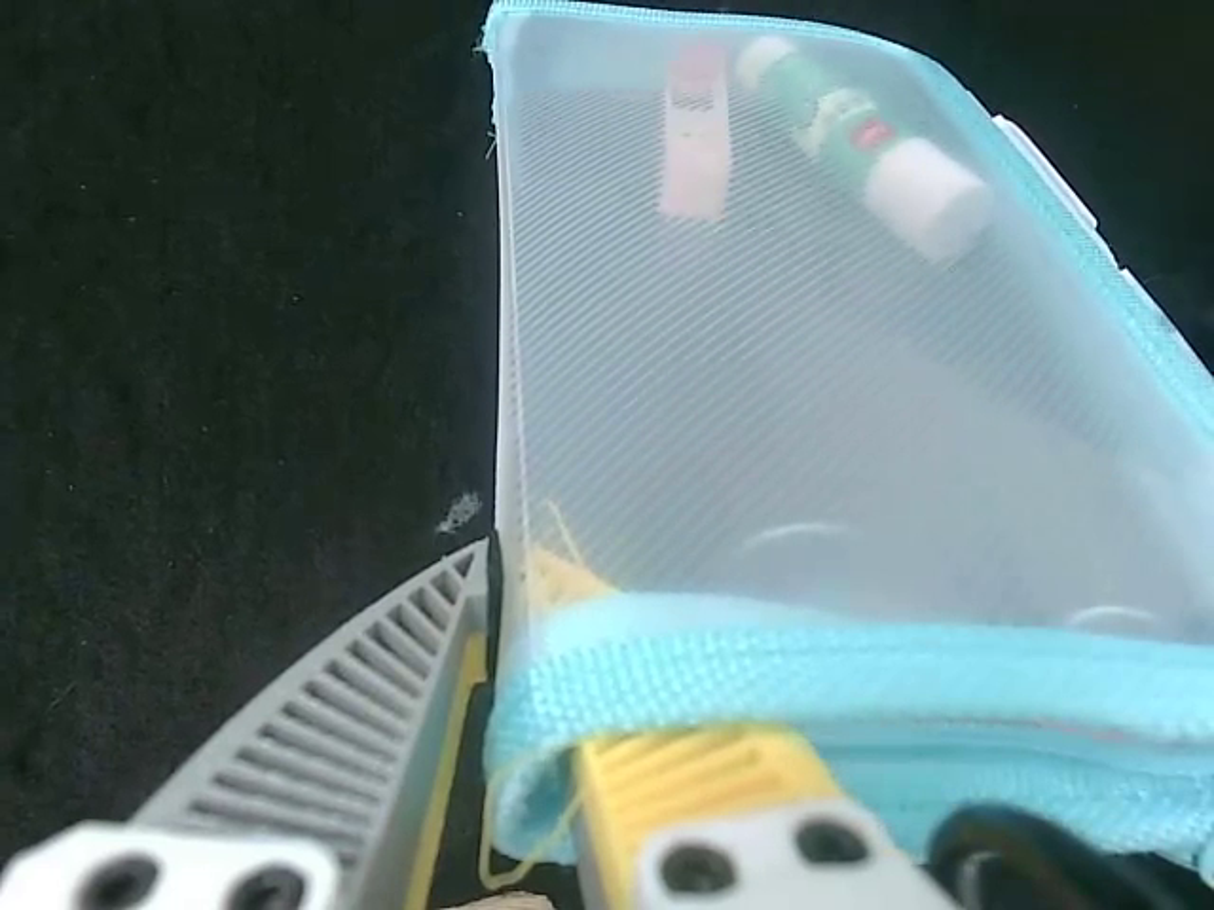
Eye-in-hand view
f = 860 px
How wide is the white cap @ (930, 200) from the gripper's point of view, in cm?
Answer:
About 3.2cm.
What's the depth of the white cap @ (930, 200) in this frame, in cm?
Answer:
I'd estimate 21.8cm.
